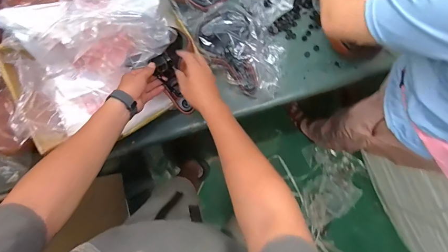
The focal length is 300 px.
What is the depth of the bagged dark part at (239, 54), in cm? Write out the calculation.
Edges: (203, 16), (276, 85)
Actual span ≈ 29.1 cm
Span in pixels = √((276 - 203)² + (85 - 16)²) = 100 px
Distance from the camera = focal length · actual span / span in pixels = 300 · 29.1 / 100 = 87.3 cm
